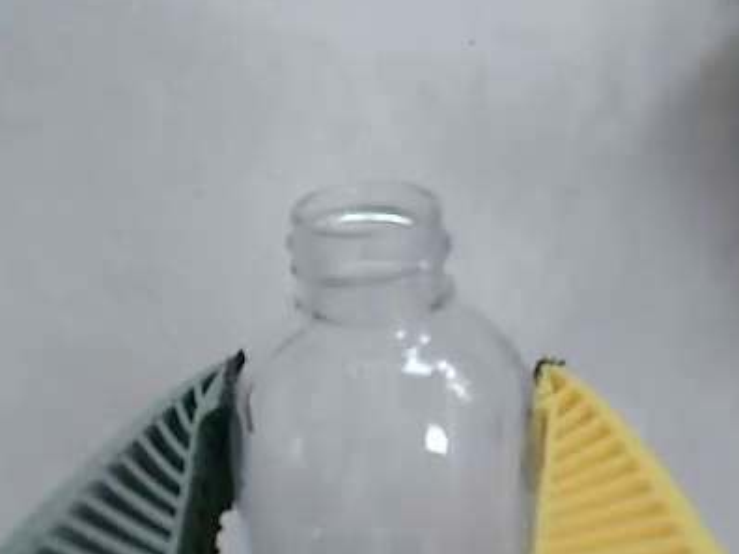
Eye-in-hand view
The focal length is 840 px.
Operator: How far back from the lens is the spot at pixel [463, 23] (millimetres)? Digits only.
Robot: 265
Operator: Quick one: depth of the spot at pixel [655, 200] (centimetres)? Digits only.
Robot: 25.5
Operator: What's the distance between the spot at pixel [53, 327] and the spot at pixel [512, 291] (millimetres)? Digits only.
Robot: 154
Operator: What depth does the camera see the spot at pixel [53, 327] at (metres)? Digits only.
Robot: 0.285
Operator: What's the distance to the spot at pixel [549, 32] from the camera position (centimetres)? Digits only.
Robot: 26.1
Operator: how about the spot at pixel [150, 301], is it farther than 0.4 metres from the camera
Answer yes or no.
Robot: no
